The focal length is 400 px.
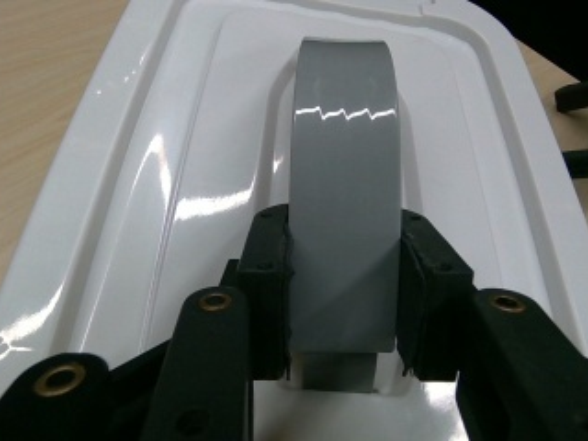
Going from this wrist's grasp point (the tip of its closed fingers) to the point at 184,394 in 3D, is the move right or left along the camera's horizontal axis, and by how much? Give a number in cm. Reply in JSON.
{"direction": "left", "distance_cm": 2.7}

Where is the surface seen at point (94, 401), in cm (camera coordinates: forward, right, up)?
(5.6, -2.8, -2.5)

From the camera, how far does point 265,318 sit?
3.11 inches

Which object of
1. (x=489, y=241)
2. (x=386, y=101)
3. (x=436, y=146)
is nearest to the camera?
(x=386, y=101)

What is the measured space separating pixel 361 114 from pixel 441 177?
5.02 inches

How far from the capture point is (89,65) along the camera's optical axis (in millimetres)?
317

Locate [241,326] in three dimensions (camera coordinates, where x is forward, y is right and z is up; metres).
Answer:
(0.066, -0.009, -0.017)

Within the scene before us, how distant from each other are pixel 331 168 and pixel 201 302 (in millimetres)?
43

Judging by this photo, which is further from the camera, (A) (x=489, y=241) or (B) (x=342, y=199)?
(A) (x=489, y=241)

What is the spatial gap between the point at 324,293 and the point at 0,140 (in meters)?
0.279

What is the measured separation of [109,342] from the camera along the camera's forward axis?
14.7 cm

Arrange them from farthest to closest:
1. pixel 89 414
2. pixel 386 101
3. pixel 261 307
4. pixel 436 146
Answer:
1. pixel 436 146
2. pixel 386 101
3. pixel 261 307
4. pixel 89 414

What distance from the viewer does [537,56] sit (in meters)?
0.412

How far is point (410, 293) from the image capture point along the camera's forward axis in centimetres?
8.6

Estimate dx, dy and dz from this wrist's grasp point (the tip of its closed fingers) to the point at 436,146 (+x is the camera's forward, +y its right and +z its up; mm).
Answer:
(105, 67, 49)

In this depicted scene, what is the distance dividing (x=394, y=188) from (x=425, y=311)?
3.0cm

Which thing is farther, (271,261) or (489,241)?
(489,241)

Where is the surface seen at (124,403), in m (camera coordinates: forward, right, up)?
(0.065, -0.028, -0.030)

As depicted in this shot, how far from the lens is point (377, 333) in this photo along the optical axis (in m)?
0.097

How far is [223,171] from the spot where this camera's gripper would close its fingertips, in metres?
0.099

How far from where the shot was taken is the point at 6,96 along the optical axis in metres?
0.290

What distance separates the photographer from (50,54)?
317mm

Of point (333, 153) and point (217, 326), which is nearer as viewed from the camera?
point (217, 326)

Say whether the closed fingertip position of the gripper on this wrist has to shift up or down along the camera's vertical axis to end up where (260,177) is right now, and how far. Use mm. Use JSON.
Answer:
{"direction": "up", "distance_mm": 29}

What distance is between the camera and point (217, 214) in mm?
184

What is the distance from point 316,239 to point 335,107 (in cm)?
3.4
